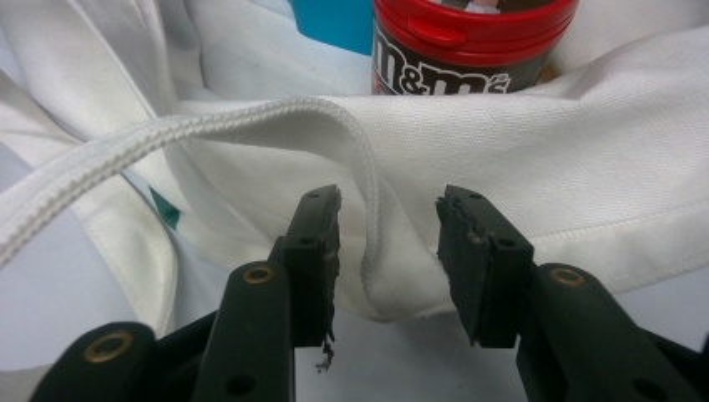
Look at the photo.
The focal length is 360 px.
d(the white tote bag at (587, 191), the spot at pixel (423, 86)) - 5.4 cm
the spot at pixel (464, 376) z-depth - 12.3 cm
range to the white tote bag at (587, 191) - 10.0 cm
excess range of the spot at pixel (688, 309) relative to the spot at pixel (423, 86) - 2.4 cm
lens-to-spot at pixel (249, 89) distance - 18.7 cm
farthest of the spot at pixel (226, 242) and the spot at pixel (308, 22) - The spot at pixel (308, 22)
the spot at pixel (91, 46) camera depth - 14.8 cm
